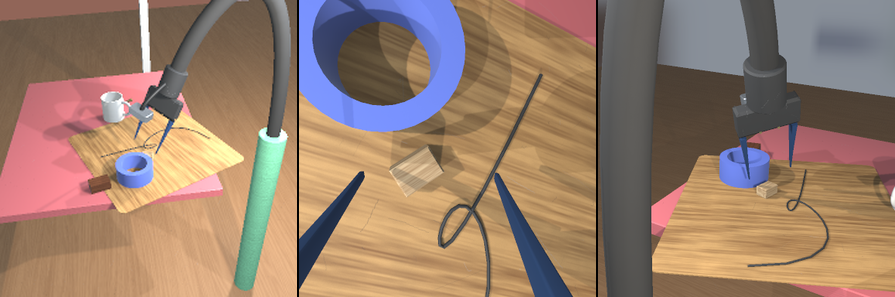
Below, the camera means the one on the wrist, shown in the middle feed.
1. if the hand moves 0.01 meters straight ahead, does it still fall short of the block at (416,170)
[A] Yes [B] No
[A] Yes
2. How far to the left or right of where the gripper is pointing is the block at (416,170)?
Left 12 millimeters.
